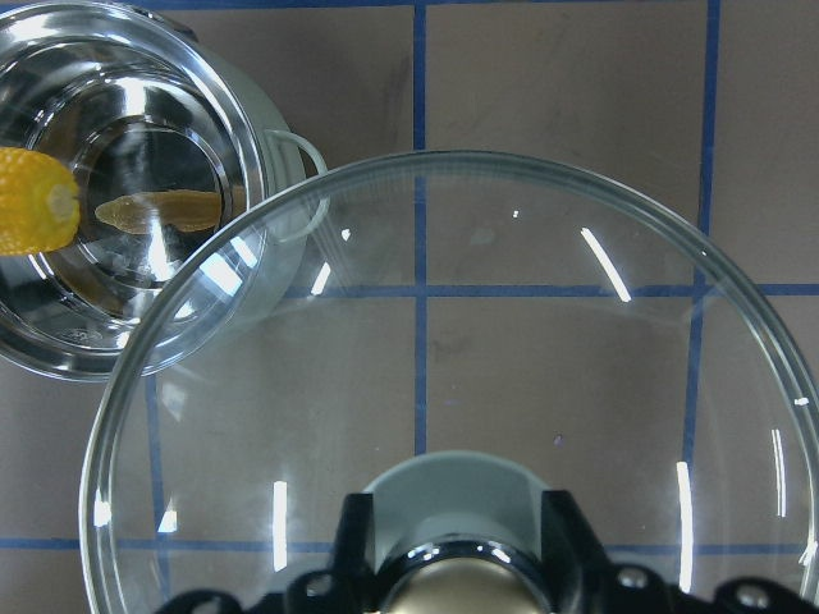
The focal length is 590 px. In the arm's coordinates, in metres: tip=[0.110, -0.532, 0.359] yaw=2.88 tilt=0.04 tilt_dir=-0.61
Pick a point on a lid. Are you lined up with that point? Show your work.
Lid: pixel (509, 307)
Going straight down, the gripper lands at: (457, 525)
Gap right in the picture ~ 0.057 m
Gap up in the picture ~ 0.029 m
Picture right, in the arm's axes = (cos(yaw), sin(yaw)) = (cos(2.88), sin(2.88)) = (-0.966, 0.259)
Picture up, in the arm's axes = (-sin(yaw), cos(yaw)) = (-0.259, -0.966)
Move = gap right * picture right + gap up * picture up = 0.057 * (-0.966, 0.259) + 0.029 * (-0.259, -0.966) = (-0.063, -0.013) m
New position = tip + move = (0.110, -0.532) + (-0.063, -0.013) = (0.047, -0.545) m
Length of the move = sqrt((-0.063)**2 + (-0.013)**2) = 0.064 m
Lined up (within 0.02 m)? 0.064 >= 0.02, so no
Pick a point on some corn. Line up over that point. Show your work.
Corn: pixel (39, 188)
Going straight down, the gripper lands at: (457, 525)
Gap right in the picture ~ -0.223 m
Gap up in the picture ~ 0.112 m
Picture right, in the arm's axes = (cos(yaw), sin(yaw)) = (cos(2.88), sin(2.88)) = (-0.966, 0.259)
Picture up, in the arm's axes = (-sin(yaw), cos(yaw)) = (-0.259, -0.966)
Move = gap right * picture right + gap up * picture up = -0.223 * (-0.966, 0.259) + 0.112 * (-0.259, -0.966) = (0.186, -0.166) m
New position = tip + move = (0.110, -0.532) + (0.186, -0.166) = (0.296, -0.698) m
Length of the move = sqrt(0.186**2 + (-0.166)**2) = 0.249 m
Lined up before moving (within 0.02 m)? 0.249 >= 0.02, so no
